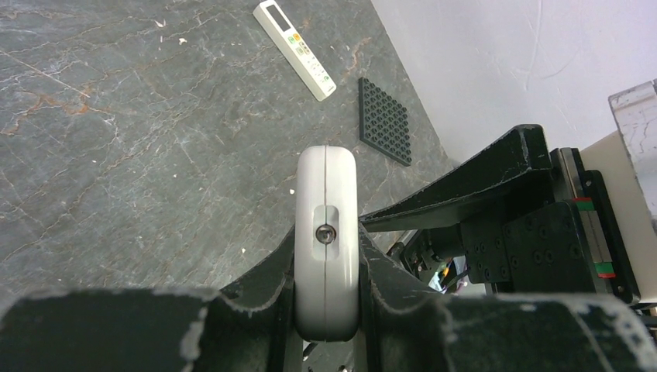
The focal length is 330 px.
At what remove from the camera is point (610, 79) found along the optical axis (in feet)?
1.982

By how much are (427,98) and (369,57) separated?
0.224 meters

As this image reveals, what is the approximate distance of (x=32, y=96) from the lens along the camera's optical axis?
0.250 meters

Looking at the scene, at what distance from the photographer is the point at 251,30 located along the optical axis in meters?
0.436

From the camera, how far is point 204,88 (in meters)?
0.357

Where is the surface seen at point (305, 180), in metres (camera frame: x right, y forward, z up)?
(-0.008, 0.094, 0.002)

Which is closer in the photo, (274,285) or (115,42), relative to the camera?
(274,285)

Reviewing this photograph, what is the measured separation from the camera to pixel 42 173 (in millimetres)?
240

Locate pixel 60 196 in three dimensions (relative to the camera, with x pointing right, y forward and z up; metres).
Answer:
(-0.201, 0.243, -0.008)

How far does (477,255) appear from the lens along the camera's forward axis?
0.628ft

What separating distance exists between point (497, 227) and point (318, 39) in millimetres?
457

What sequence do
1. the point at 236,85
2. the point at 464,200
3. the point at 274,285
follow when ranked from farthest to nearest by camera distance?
the point at 236,85 → the point at 464,200 → the point at 274,285

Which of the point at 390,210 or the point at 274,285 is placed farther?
the point at 390,210

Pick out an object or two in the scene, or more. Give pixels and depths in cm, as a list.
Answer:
- remote control (326, 182): 9.4 cm

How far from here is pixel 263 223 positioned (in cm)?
36.0

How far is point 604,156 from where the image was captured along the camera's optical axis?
0.407 ft

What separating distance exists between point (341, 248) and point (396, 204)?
104 millimetres

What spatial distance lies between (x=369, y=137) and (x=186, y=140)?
0.968 feet
